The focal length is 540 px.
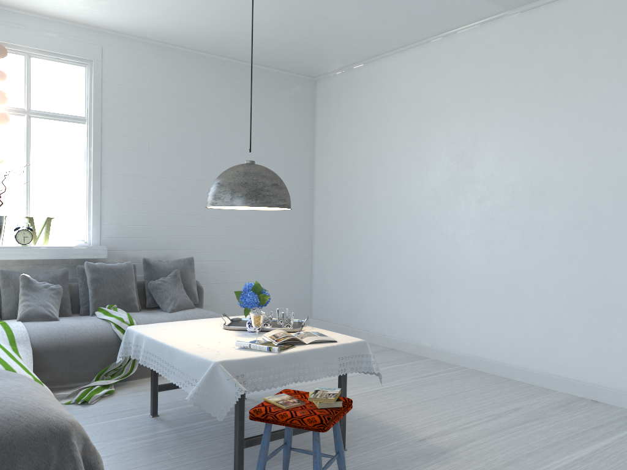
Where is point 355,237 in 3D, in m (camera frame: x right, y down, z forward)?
(0.56, -0.10, 7.30)

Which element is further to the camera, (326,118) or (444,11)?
(326,118)

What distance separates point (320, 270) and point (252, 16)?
4630 millimetres

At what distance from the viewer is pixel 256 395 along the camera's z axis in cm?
473

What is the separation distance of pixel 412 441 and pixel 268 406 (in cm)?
147

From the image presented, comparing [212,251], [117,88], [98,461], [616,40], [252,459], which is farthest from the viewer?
[212,251]

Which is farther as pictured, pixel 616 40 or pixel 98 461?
pixel 616 40

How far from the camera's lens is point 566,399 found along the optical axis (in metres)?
4.77

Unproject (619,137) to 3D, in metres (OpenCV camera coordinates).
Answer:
(2.60, -0.91, 4.62)

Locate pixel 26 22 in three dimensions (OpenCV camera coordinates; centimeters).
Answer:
(-301, -234, 570)

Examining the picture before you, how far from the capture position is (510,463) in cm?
342

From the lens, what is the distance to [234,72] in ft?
23.6

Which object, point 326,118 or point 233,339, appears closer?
point 233,339

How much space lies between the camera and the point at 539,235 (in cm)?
520

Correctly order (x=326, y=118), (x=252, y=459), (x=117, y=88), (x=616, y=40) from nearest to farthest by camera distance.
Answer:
(x=252, y=459)
(x=616, y=40)
(x=117, y=88)
(x=326, y=118)

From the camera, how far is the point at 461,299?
5.91m

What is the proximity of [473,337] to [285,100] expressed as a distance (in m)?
4.16

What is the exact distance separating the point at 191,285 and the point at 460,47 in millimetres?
4039

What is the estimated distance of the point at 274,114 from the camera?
7.60 meters

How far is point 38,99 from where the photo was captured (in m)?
5.86

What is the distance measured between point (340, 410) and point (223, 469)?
1000mm

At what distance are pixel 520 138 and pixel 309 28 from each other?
2.56m

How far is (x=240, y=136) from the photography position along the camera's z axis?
7.30 meters
